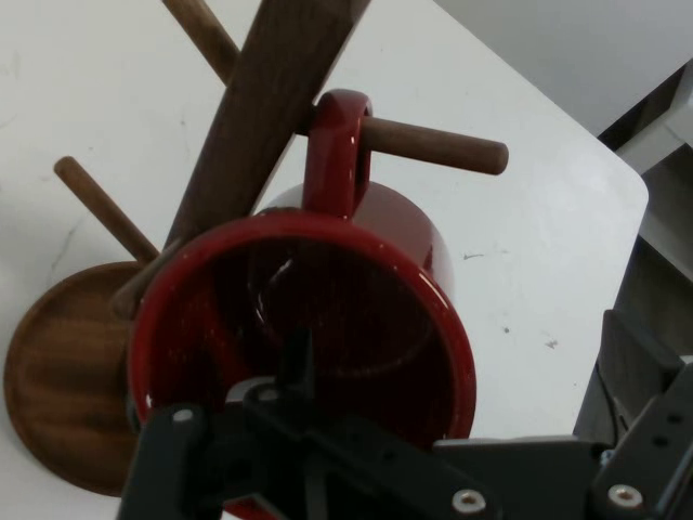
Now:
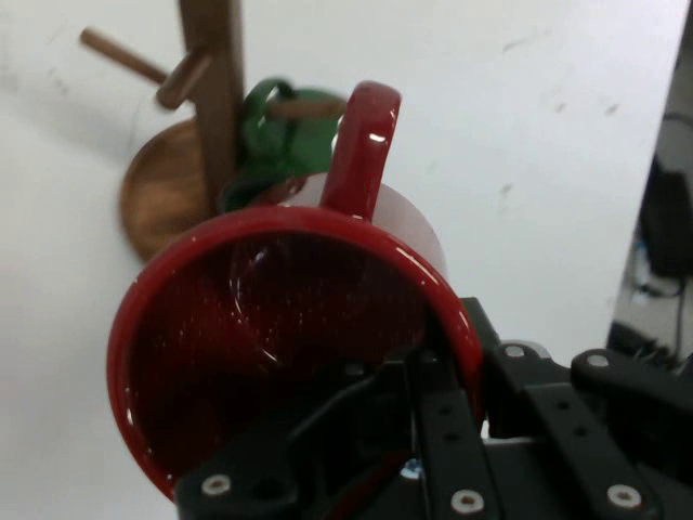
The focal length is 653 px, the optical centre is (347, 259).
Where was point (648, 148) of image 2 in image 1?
[578, 394]
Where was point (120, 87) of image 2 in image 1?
[60, 196]
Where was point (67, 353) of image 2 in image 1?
out of view
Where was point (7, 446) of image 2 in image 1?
out of view
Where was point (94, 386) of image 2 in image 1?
out of view
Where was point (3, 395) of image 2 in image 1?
out of view
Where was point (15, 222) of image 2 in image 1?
out of view
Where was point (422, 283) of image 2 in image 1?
moved
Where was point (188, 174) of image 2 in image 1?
[112, 318]
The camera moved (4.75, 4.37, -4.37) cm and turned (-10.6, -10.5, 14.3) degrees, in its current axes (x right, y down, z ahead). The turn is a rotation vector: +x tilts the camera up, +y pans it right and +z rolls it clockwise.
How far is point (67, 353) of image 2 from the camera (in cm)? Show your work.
In image 1: out of view, so can't triangulate
Depth ≈ 41.6 cm
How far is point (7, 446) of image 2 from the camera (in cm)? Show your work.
In image 1: out of view, so can't triangulate
Depth ≈ 39.3 cm
